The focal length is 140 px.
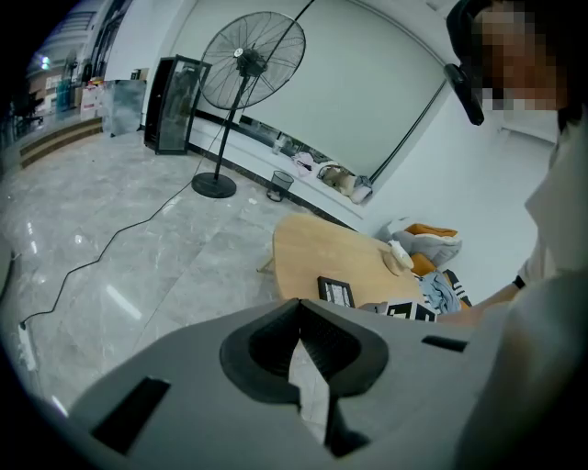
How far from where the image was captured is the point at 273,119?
1243 mm

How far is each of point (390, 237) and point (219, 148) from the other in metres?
2.095

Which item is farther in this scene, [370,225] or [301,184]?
[370,225]

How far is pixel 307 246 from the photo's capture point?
1.438 feet

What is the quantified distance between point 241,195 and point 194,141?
3.440ft

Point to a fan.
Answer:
(249, 63)

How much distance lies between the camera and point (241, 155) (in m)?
1.339

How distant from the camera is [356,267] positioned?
19.24 inches

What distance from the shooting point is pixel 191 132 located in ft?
3.933

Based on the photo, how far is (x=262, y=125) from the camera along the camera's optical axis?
1336mm

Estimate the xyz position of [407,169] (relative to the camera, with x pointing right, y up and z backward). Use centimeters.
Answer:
(116.3, 66.1, -114.0)

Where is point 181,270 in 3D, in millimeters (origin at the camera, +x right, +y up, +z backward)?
(-566, -188, -558)

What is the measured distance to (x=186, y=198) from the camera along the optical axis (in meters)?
0.862

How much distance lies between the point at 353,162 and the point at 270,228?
1.215 m

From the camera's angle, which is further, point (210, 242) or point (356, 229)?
point (356, 229)

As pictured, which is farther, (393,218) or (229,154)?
(393,218)

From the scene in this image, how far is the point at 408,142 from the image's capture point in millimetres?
1090

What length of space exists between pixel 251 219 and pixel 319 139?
1134 millimetres
